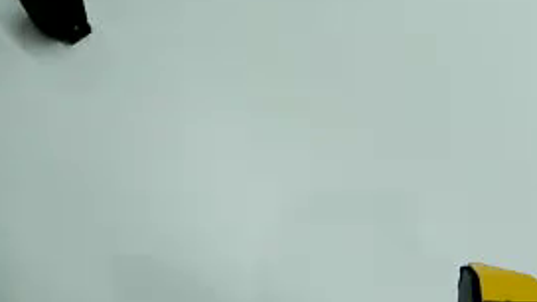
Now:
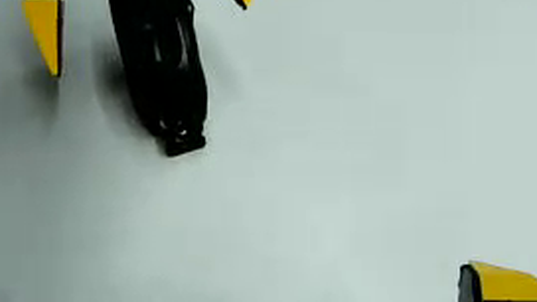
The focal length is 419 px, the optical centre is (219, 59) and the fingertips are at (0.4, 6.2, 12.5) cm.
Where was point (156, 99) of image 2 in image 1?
[54, 22]
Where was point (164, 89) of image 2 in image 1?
[59, 0]
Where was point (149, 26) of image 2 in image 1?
out of view
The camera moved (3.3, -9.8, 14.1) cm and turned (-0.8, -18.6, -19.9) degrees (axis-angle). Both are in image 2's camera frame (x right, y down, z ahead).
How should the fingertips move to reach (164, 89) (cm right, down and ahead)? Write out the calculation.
Same point in image 1: (59, 0)
Lens distortion: small
Without the rotation = (59, 0) rotated by (0.8, 18.6, 19.9) degrees = (228, -28)
Parallax in y = -28 - 89 = -117 px
Pixels from centre = -28 - 59 = -87 px
Depth = (focal length * move down - pixels from centre * move ahead) / parallax = (419 * (-9.8) - (-87) * 14.1) / (-117) = (-4106.2 - (-1226.7)) / (-117) = -2879.5 / (-117) = 24.6 cm
Right of the camera = (x - centre x) * depth / focal length = (164 - 219) * 24.6 / 419 = -3.2 cm
Down from the camera = (y - centre y) * depth / focal length = (89 - 59) * 24.6 / 419 = 1.8 cm
Offset = (right, down, depth) - fingertips = (-3.2, 1.8, 24.6) - (0.4, 6.2, 12.5) = (-3.6, -4.4, 12.1) cm
Would the fingertips close on that exact spot? no
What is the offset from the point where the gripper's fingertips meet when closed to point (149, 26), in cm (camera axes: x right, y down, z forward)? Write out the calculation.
Same point in image 1: out of view, so can't triangulate
Depth by eye ~ 23.7 cm
Right of the camera = (x - centre x) * depth / focal length = (149 - 219) * 23.7 / 419 = -4.0 cm
Down from the camera = (y - centre y) * depth / focal length = (26 - 59) * 23.7 / 419 = -1.9 cm
Offset = (right, down, depth) - fingertips = (-4.0, -1.9, 23.7) - (0.4, 6.2, 12.5) = (-4.4, -8.1, 11.2) cm
Would the fingertips close on that exact spot? no
